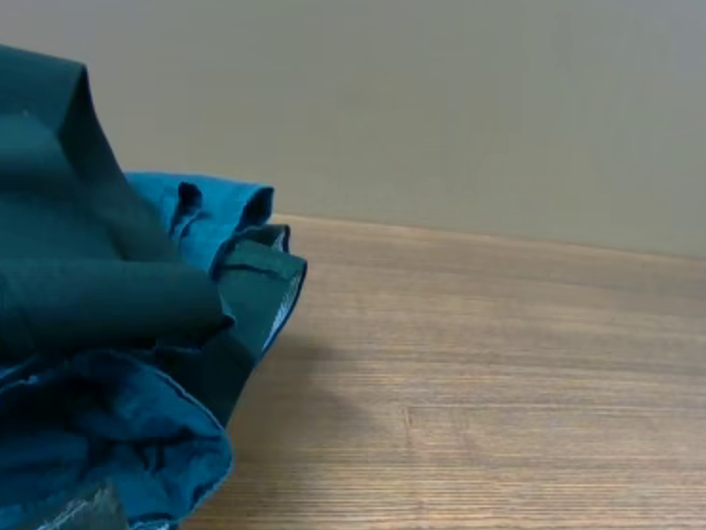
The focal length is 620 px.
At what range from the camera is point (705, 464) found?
35.7 centimetres

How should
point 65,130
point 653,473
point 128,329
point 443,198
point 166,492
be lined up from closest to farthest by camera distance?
point 128,329 < point 166,492 < point 65,130 < point 653,473 < point 443,198

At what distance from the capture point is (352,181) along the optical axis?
1.989 feet

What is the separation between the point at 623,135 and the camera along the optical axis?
23.11 inches

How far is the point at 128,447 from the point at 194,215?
143 mm

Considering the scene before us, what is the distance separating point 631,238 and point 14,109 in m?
0.58

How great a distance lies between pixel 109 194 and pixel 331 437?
17.2 cm

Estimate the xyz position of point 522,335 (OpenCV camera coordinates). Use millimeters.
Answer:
(134, 55, 471)

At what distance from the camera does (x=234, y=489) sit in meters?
0.31

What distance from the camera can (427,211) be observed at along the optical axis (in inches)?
24.53

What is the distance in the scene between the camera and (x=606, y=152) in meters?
0.59

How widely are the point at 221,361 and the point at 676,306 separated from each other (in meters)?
0.45

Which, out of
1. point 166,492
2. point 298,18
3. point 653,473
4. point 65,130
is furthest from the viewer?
point 298,18

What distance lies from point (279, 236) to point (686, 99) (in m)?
0.45

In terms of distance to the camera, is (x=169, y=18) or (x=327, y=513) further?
(x=169, y=18)

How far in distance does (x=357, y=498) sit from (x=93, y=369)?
0.525ft

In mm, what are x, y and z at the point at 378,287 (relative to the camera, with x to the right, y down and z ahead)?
(22, 19, 510)

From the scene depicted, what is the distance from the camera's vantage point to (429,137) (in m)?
0.59

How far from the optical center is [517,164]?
0.60 metres

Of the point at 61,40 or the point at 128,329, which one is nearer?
the point at 128,329

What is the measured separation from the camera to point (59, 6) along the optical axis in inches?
21.02

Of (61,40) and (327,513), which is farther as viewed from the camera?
(61,40)

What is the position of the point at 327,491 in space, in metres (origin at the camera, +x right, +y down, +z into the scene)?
(-0.013, 0.117, 0.317)
